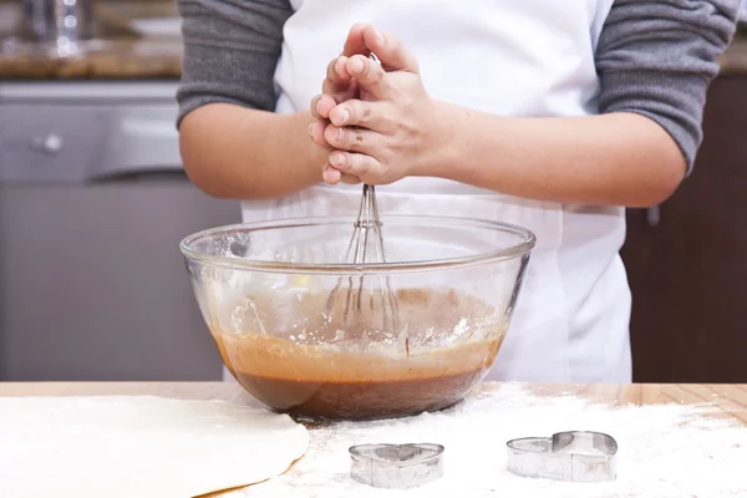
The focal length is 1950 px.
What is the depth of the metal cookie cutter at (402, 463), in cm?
130.2
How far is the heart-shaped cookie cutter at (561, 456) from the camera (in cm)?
130.7
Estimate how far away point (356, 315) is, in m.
1.43
